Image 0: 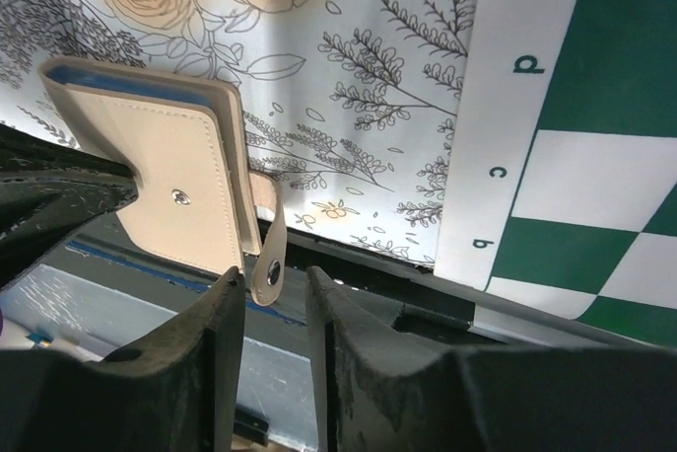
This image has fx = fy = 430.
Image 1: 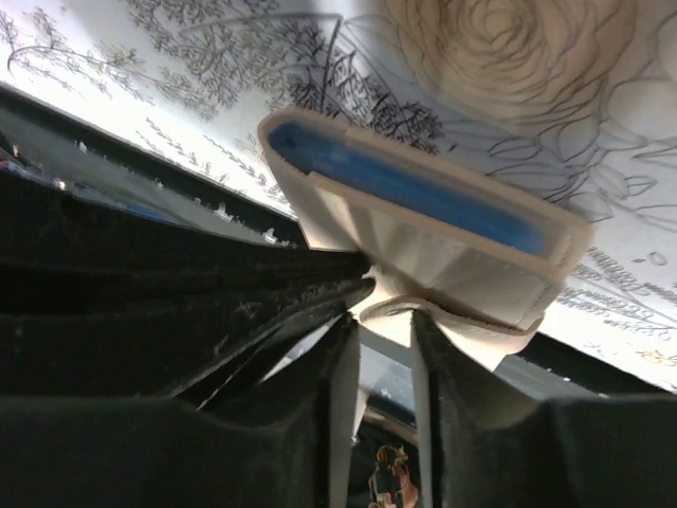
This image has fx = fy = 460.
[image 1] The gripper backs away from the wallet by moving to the left.
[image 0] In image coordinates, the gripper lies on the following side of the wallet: right.
